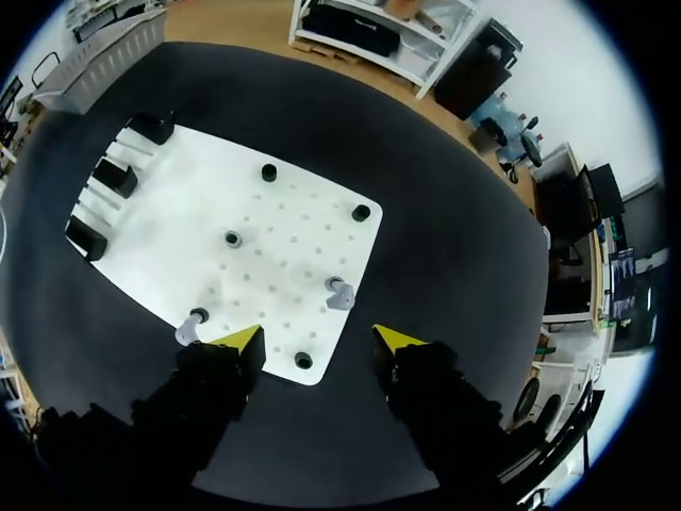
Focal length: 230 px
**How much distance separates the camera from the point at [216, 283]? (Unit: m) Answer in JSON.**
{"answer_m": 0.148}

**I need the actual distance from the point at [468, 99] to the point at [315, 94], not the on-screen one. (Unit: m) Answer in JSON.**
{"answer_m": 1.860}

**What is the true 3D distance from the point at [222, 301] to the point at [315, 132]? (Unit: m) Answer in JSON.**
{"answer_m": 0.173}

